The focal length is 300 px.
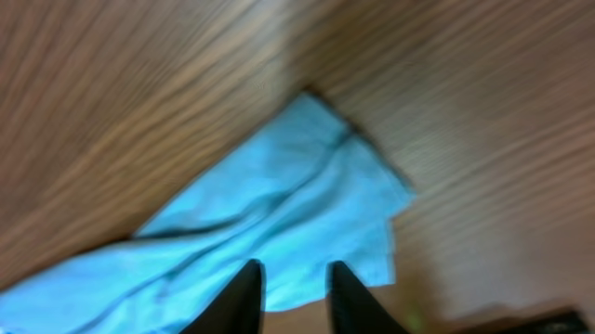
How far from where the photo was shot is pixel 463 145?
191mm

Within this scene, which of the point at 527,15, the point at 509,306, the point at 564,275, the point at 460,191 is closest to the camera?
the point at 527,15

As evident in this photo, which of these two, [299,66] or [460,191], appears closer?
[299,66]

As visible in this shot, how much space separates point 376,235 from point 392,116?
98mm

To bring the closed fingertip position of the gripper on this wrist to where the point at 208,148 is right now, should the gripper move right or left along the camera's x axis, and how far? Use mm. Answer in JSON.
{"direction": "left", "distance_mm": 58}

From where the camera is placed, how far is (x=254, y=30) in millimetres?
163

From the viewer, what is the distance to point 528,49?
0.16 meters

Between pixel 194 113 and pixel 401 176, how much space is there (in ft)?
0.47

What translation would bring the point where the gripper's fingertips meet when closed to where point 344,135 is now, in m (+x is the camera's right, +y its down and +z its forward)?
(0.032, -0.054, 0.098)

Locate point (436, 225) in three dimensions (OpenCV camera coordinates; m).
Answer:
(0.108, 0.046, 0.228)

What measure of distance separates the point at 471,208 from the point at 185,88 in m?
0.21

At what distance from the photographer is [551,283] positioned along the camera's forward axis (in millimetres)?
255

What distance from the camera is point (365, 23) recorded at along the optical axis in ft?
0.52

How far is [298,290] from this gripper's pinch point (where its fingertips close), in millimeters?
183

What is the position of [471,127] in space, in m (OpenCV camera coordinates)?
(0.109, -0.024, 0.184)

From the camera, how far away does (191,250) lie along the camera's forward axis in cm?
24.0

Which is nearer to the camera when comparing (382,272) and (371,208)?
(371,208)

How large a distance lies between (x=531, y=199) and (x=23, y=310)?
0.48 m

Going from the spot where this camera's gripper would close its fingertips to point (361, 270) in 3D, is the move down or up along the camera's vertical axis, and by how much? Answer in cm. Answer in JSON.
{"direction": "down", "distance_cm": 5.2}

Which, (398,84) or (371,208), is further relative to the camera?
(371,208)

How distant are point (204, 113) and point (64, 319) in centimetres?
29.8

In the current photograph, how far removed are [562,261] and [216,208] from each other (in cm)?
27.8

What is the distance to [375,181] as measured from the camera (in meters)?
0.21

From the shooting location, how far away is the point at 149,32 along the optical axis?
16.7 centimetres

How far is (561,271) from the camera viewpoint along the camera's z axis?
0.25 m

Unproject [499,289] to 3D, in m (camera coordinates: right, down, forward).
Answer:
(0.181, 0.110, 0.263)

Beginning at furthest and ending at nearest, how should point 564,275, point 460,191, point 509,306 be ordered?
point 509,306 > point 564,275 > point 460,191
